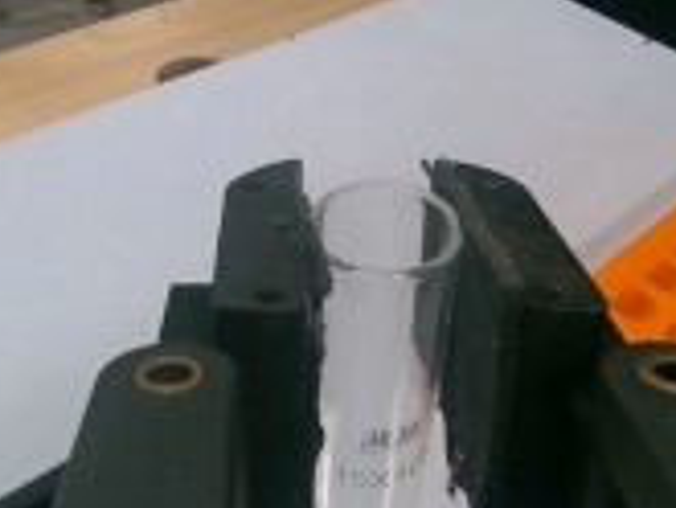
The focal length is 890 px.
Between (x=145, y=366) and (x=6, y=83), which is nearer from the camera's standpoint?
(x=145, y=366)

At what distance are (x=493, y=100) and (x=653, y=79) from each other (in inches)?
4.35

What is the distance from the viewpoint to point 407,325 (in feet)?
0.29

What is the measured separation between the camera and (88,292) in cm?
33.3

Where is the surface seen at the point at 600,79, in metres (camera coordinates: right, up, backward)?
(0.150, 0.101, -0.520)

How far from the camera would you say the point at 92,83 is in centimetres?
47.7

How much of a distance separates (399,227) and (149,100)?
0.36m

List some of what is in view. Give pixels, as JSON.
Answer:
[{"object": "clear glass test tube", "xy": [370, 411]}]

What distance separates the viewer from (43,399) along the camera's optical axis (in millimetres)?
293

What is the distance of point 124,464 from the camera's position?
63 mm

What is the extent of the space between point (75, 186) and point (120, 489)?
0.34 m

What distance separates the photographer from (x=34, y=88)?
46.7cm

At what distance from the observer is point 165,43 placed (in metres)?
0.52

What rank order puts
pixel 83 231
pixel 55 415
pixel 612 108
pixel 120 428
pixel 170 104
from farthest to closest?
pixel 612 108 > pixel 170 104 > pixel 83 231 > pixel 55 415 > pixel 120 428

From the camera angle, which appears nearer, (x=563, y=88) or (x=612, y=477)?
(x=612, y=477)

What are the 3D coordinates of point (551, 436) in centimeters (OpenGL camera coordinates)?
(1.9, -1.7, -8.3)

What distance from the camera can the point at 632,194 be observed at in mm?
437

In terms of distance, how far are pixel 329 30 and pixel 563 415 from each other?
0.46 m
